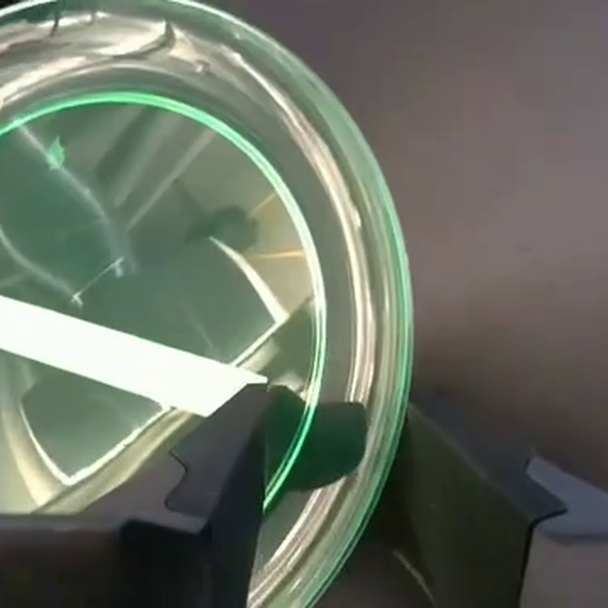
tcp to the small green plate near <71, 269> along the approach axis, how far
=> 3.2 cm
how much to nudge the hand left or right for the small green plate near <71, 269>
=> left by 6.1 cm
